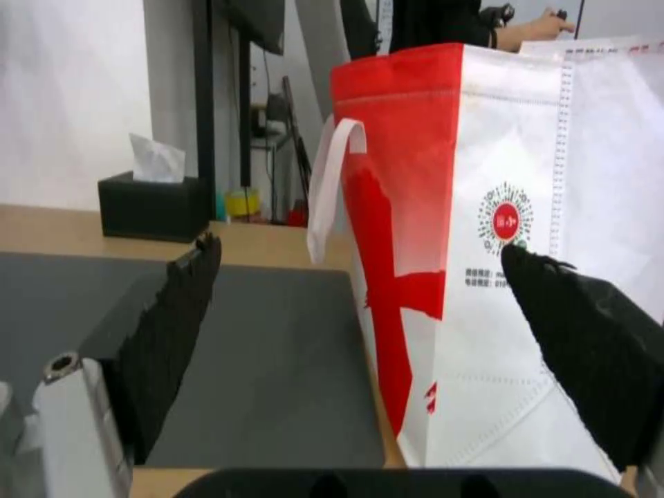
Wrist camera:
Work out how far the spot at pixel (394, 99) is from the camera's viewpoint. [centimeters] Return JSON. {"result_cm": 28.5}
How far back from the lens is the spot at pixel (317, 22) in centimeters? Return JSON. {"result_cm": 175.7}
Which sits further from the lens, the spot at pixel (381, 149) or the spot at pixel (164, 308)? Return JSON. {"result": "spot at pixel (381, 149)"}
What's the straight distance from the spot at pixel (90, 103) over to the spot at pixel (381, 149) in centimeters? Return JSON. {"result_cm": 86.2}
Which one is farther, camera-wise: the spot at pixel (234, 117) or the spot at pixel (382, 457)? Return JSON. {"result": "spot at pixel (234, 117)"}
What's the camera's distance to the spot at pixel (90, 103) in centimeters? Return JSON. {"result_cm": 83.2}
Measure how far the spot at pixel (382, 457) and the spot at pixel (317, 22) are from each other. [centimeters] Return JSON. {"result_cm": 176.9}
